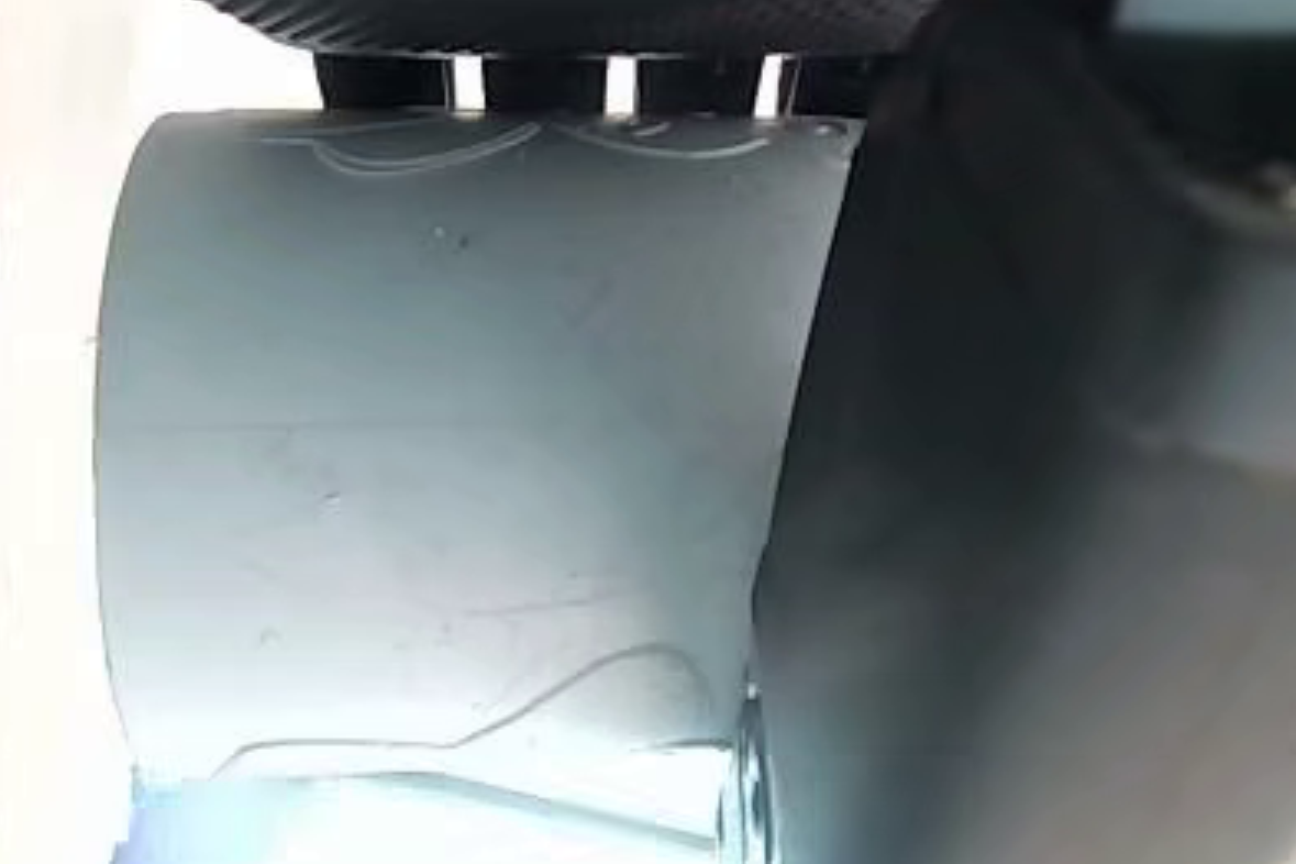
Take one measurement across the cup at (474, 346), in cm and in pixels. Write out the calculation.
Actual size ≈ 5.2 cm
Edges: (474, 117), (474, 730)
Size in pixels = 730 - 117 = 613 px
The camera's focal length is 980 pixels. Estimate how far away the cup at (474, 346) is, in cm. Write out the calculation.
Depth = focal length * actual size / size in pixels = 980 * 5.2 / 613 = 8.3 cm
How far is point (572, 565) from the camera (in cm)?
7.5
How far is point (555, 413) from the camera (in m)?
0.077
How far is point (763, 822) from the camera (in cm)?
7.3
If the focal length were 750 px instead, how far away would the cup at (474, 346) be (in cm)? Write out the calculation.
Depth = focal length * actual size / size in pixels = 750 * 5.2 / 613 = 6.4 cm
